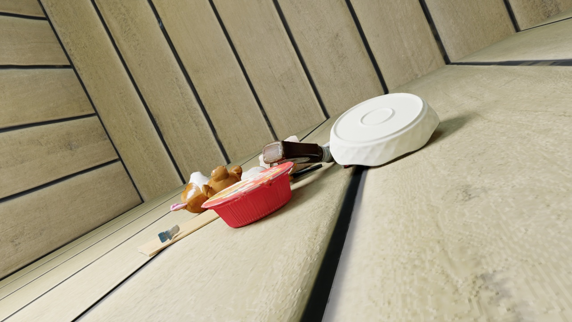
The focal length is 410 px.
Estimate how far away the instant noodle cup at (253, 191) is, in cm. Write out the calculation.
Edges: (202, 207), (293, 164)
True span ≈ 19.3 cm
Apparent span = √((293 − 202)² + (207 − 164)²) = 101 px
Distance = focal length × true span / apparent span = 410 × 19.3 / 101 = 78.3 cm
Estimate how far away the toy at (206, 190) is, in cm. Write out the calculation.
Edges: (170, 210), (241, 167)
True span ≈ 22.9 cm
Apparent span = √((241 − 170)² + (210 − 167)²) = 83 px
Distance = focal length × true span / apparent span = 410 × 22.9 / 83 = 113.1 cm
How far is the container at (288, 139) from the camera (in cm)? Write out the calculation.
Edges: (258, 160), (299, 140)
True span ≈ 12.3 cm
Apparent span = √((299 − 258)² + (160 − 140)²) = 46 px
Distance = focal length × true span / apparent span = 410 × 12.3 / 46 = 109.6 cm
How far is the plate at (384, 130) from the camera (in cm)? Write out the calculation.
Edges: (330, 152), (433, 109)
True span ≈ 20.8 cm
Apparent span = √((433 − 330)² + (152 − 109)²) = 112 px
Distance = focal length × true span / apparent span = 410 × 20.8 / 112 = 76.1 cm
